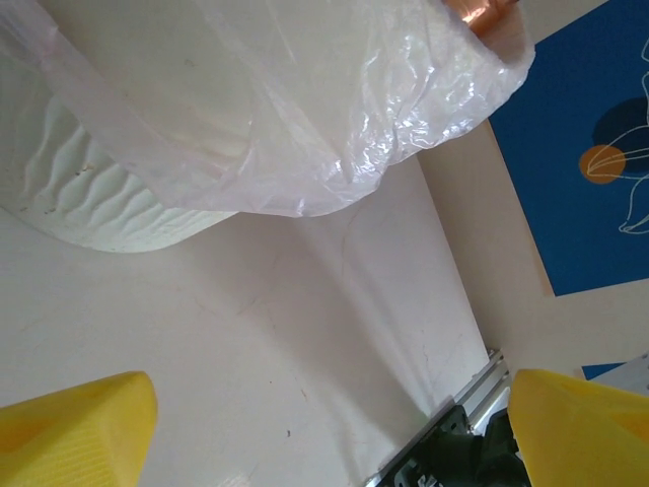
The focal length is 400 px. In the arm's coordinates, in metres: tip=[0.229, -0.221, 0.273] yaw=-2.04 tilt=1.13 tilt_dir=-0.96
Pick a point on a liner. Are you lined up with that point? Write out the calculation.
Liner: at (406, 91)
Going straight down, the gripper lands at: (53, 428)
Gap right in the image ≈ 0.009 m
Gap up in the image ≈ 0.085 m
Image right, in the arm's axes = (cos(yaw), sin(yaw)) = (cos(-2.04), sin(-2.04)) = (-0.452, -0.892)
Image up, in the arm's axes = (-sin(yaw), cos(yaw)) = (0.892, -0.452)
Move = gap right × image right + gap up × image up = 0.009 × (-0.452, -0.892) + 0.085 × (0.892, -0.452) = (0.072, -0.046) m
Goal = tip + move = (0.229, -0.221) + (0.072, -0.046) = (0.301, -0.267) m
Length of the move = √(0.072² + (-0.046)²) = 0.085 m
Lined up (within 0.02 m)? 0.085 ≥ 0.02, so no
